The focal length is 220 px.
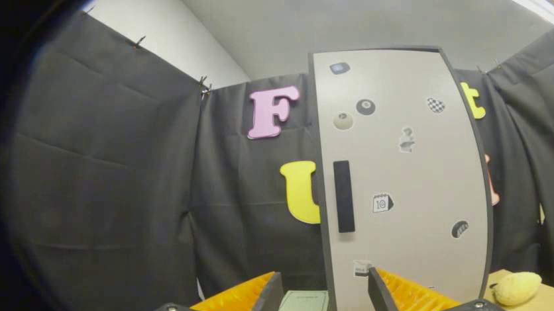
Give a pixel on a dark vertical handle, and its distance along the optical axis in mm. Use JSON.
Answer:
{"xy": [343, 196], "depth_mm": 388}

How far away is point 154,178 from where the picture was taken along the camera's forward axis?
3.079 feet

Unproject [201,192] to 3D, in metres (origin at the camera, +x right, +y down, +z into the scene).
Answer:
(-0.437, 0.224, 1.130)

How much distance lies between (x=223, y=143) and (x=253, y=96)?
377 mm

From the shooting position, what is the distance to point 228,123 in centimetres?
125.4

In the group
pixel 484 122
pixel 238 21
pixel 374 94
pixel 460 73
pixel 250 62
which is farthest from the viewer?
pixel 250 62

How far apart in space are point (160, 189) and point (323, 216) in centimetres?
87.9

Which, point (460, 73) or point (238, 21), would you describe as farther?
point (238, 21)

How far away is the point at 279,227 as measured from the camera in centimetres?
97.2

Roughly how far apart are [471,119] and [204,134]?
50.78 inches

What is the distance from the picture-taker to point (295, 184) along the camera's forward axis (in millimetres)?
1006

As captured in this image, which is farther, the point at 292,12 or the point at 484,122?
the point at 292,12

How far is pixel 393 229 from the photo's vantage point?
1.187 ft

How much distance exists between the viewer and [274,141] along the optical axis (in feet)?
3.719

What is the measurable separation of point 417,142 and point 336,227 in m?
0.279

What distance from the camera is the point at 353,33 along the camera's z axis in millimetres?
1951

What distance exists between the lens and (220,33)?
2.066 meters

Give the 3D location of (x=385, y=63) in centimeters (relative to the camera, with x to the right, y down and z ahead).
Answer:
(27.9, -29.5, 47.5)
